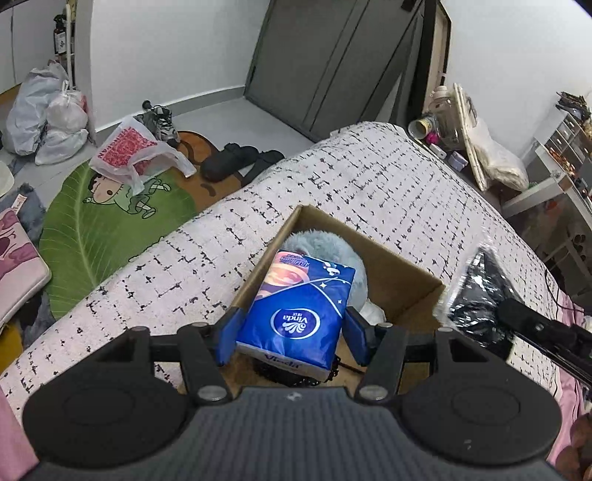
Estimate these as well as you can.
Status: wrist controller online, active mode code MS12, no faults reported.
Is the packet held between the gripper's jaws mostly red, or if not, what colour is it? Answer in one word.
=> Blue
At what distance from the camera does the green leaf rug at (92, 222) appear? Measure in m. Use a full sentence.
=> From where the picture was taken, the green leaf rug at (92, 222) is about 0.721 m away.
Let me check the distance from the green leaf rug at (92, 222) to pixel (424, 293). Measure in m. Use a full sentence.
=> Between the green leaf rug at (92, 222) and pixel (424, 293), the distance is 0.925 m.
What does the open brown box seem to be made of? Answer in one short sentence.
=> The open brown box seems to be made of cardboard.
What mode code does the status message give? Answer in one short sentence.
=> The active mode code is MS12.
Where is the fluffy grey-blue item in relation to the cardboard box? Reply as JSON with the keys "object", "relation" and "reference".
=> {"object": "fluffy grey-blue item", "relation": "in", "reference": "cardboard box"}
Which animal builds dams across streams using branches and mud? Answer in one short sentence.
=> Beavers build dams across streams using branches and mud.
